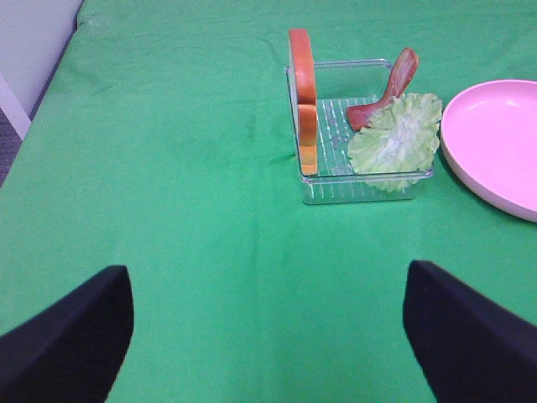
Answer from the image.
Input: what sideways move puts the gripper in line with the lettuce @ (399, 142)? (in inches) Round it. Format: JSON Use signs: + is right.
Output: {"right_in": 6}
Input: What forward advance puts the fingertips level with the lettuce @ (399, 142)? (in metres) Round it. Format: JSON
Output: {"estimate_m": 0.34}
